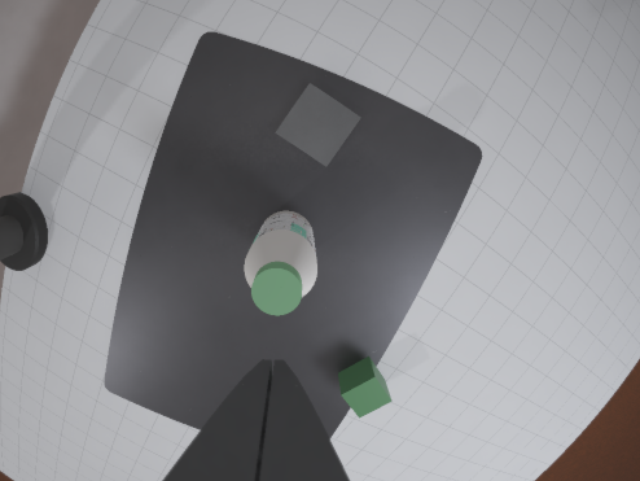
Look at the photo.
Q: Checking: how far is the block at pixel column 363, row 387 from my camera right now? Measure in centimeters. Round it.
A: About 35 centimeters.
Q: Give the along-axis distance from the fingertip plane to the tile at pixel column 318, row 125. Measure in centimeters. Round it.
A: Still 23 centimeters.
Q: which direction should the robot hand go, and how much, to face the tile at pixel column 318, row 125 straight on
Measure in centimeters. Round it.
A: Needs 3 centimeters right and 9 centimeters up to point at the tile at pixel column 318, row 125.
Q: Distance the end effector must still advance to draw even with the bottle? Measure in centimeters. Round it.
A: 12 centimeters along the approach axis.
